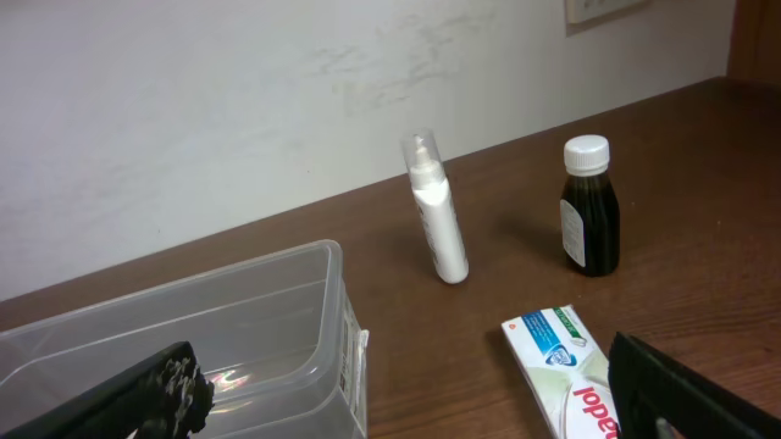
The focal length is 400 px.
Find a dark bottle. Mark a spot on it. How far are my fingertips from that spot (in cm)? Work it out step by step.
Where the fingertips would meet: at (386, 363), depth ≈ 9.5 cm
Dark bottle: at (590, 222), depth ≈ 30.4 cm
Ahead = object depth − fingertip depth = 30.4 − 9.5 = 20.9 cm
Right of the fingertips ≈ 15.7 cm
Down from the fingertips ≈ -3.1 cm
Total distance = √(ahead² + right² + down²) = √(20.9² + 15.7² + (-3.1)²) = 26.3 cm
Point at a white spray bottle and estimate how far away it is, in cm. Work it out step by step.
Position in the image: (436, 220)
Edges: (419, 211), (452, 203)
Size in pixels = √((452 − 419)² + (211 − 203)²) = 34 px
Actual size ≈ 2.8 cm
Distance = focal length × actual size ÷ size in pixels = 400 × 2.8 ÷ 34 = 32.9 cm
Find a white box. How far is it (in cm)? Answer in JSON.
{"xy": [568, 365], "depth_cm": 23.7}
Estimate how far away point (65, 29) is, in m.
0.51
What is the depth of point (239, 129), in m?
0.59
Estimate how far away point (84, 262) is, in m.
0.67
